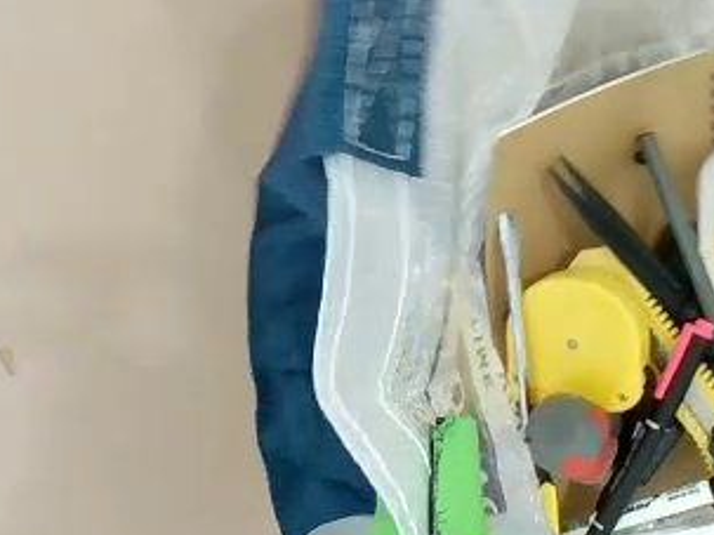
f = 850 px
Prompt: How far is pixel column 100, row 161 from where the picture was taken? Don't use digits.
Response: Three hundred seventy-three millimetres.

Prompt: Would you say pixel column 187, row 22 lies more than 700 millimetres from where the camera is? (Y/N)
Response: N.

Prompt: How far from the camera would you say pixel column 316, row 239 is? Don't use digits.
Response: One hundred thirty-nine millimetres.

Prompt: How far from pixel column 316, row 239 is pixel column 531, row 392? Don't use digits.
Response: Two hundred ten millimetres.

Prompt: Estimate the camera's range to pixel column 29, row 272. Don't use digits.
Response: Three hundred sixty-nine millimetres.

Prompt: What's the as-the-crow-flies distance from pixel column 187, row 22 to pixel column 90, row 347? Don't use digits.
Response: One hundred fifty-three millimetres.

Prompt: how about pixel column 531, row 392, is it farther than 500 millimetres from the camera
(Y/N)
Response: N.

